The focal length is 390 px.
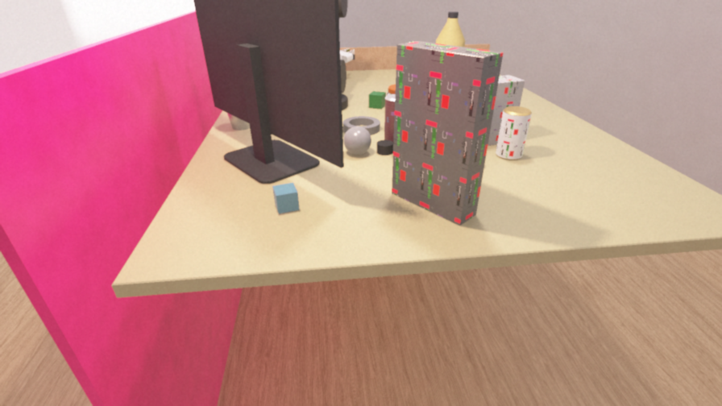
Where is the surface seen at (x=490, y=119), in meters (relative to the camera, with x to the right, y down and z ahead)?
(0.221, -0.143, 0.670)

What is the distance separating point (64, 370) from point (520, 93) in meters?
1.924

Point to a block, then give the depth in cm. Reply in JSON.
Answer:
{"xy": [286, 197], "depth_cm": 77.1}

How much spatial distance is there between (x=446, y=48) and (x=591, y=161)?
57.2 centimetres

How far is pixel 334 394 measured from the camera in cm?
145.4

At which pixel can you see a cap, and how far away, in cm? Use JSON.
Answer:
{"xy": [384, 147], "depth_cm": 101.7}

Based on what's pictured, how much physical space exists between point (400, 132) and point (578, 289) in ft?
5.307

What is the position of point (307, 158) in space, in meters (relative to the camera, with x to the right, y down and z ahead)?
(-0.136, -0.113, 0.993)

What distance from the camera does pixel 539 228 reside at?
2.404 feet

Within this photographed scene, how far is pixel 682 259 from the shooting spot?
210.9 cm

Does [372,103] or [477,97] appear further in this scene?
[372,103]

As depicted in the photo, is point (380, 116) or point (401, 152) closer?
point (401, 152)

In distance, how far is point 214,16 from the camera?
946 mm

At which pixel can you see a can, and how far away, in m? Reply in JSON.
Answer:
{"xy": [513, 132], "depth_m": 0.956}

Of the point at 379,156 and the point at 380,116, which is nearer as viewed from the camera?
the point at 379,156

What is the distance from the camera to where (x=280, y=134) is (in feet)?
2.984

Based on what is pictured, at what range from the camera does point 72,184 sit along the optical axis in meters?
0.684

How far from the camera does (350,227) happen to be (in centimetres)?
74.0

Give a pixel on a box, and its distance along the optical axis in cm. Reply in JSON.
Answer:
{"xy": [442, 126], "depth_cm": 68.7}

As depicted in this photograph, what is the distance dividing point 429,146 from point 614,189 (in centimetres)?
45.5

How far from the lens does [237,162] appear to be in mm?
975
